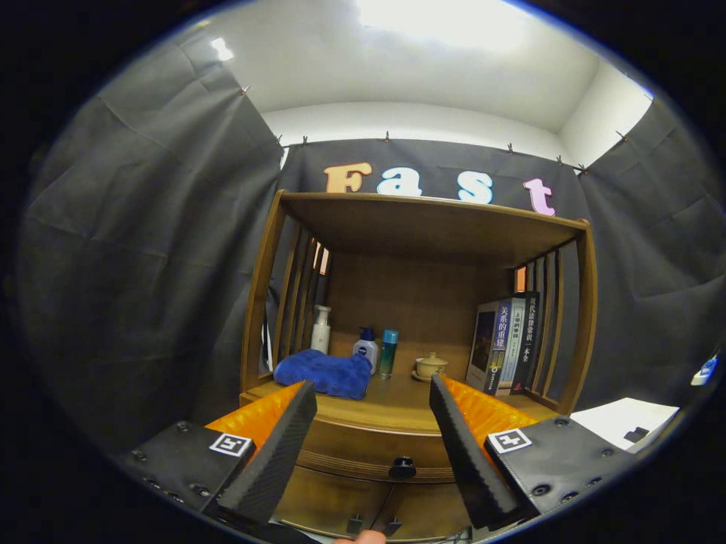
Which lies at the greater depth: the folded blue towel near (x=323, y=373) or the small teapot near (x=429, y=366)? the small teapot
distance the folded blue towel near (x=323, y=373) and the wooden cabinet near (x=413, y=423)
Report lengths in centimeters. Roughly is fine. 19 cm
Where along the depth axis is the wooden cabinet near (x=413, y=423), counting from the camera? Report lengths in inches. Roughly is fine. 12 in
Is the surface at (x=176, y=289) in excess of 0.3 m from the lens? yes
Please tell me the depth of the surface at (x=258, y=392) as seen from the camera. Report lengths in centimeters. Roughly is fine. 33 cm
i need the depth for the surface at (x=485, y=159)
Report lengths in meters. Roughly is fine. 1.20 m
